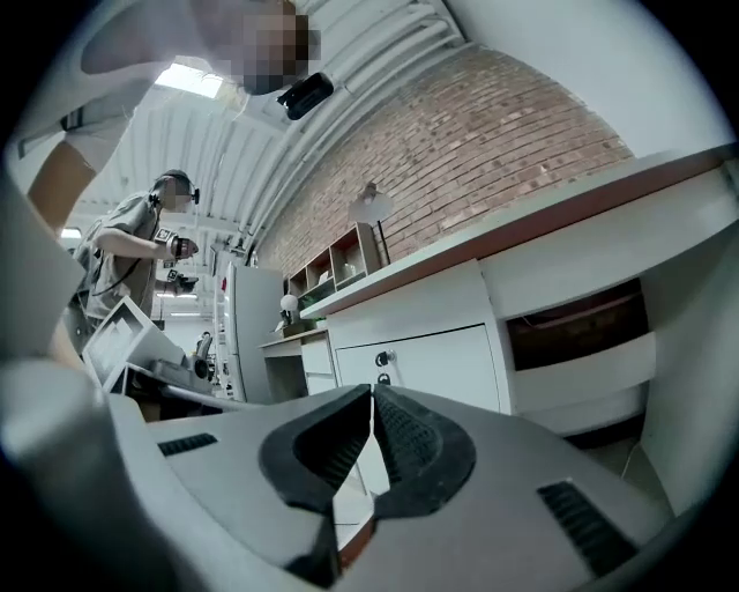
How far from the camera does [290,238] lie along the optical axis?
6.097ft

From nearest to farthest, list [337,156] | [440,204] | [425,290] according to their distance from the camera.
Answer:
[425,290], [440,204], [337,156]

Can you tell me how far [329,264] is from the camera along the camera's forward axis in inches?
50.42

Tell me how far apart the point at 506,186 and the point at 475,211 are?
0.586ft

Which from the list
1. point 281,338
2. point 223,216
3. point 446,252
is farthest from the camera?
point 223,216

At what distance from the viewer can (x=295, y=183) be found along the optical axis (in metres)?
1.788

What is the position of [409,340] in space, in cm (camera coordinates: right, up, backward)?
(5.7, -6.5, -25.4)

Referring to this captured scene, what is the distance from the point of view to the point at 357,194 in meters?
1.148

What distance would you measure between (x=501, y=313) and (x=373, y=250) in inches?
34.01

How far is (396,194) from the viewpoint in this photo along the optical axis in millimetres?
931

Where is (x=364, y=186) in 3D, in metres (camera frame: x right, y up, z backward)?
(-0.049, 0.776, -1.107)

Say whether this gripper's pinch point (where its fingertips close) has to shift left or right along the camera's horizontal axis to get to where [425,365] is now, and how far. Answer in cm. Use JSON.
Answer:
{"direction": "right", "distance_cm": 8.5}

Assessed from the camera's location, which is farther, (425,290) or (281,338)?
(281,338)

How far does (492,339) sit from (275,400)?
1.402m

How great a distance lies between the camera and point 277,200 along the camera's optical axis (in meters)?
1.943

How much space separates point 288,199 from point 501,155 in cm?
232.0

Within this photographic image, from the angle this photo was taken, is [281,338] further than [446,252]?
Yes

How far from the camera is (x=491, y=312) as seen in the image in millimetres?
179

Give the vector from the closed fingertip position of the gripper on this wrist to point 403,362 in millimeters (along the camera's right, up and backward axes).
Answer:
(57, -48, -153)

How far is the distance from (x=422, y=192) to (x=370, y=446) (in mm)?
1051

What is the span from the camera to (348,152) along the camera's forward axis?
1.254 metres

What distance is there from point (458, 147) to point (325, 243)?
113.1 centimetres

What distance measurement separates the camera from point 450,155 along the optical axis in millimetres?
712

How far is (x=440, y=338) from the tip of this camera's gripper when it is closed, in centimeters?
15.2

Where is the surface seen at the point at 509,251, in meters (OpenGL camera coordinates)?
(0.167, 0.055, -0.175)

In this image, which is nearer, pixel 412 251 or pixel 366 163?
pixel 412 251

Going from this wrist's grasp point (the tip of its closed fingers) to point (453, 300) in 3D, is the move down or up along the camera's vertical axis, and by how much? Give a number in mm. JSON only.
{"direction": "up", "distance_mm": 50}
